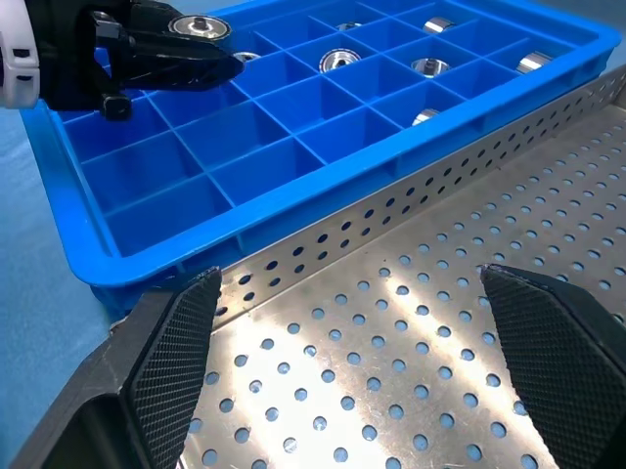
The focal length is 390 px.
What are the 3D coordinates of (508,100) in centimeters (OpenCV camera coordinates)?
(12.7, -8.4, 24.3)

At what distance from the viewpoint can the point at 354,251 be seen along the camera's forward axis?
237mm

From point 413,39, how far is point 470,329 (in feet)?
0.862

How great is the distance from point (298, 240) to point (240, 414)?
0.281 ft

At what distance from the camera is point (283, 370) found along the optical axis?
189 mm

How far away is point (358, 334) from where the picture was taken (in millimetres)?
202

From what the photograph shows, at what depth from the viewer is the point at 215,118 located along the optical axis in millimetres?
263

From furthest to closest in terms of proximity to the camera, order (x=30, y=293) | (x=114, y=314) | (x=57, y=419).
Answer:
(x=30, y=293), (x=114, y=314), (x=57, y=419)

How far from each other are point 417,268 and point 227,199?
0.381ft

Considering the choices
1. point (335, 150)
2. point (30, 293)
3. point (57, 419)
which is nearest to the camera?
point (57, 419)

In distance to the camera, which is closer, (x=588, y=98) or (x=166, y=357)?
(x=166, y=357)

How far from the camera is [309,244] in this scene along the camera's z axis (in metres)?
0.204

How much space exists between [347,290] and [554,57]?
0.264 m

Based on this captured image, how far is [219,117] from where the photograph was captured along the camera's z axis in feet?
0.868

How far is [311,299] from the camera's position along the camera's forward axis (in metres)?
0.215

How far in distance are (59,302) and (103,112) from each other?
0.360 feet

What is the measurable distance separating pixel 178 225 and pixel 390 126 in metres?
0.148

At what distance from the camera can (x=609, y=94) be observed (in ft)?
1.045

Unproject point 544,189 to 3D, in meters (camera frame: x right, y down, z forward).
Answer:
(0.166, -0.031, 0.269)

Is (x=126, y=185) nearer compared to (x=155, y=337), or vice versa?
(x=155, y=337)

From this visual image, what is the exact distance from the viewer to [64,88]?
182 millimetres

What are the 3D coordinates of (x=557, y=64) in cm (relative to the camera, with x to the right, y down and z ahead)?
(17.6, -11.9, 27.1)
